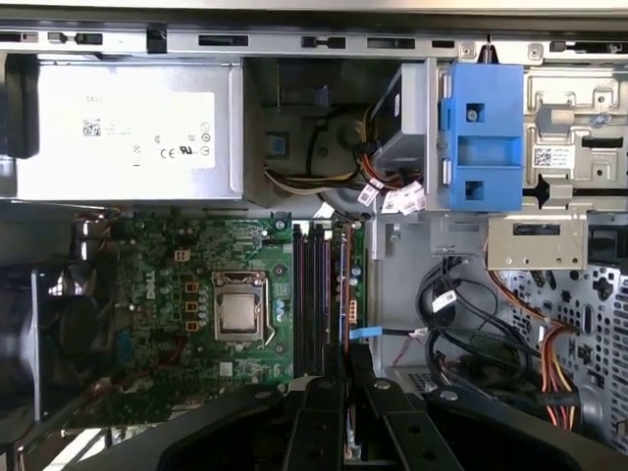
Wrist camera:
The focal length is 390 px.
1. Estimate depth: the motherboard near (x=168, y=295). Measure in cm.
About 36.6 cm from the camera.
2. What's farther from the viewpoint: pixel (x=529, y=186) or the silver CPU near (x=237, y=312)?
The silver CPU near (x=237, y=312) sits farther back.
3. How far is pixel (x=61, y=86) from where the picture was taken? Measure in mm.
Depth: 216 mm.
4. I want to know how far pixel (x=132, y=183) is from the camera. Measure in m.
About 0.221 m from the camera.
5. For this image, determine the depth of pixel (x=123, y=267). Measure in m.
It's 0.364 m away.
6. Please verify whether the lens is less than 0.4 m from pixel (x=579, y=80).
Yep.
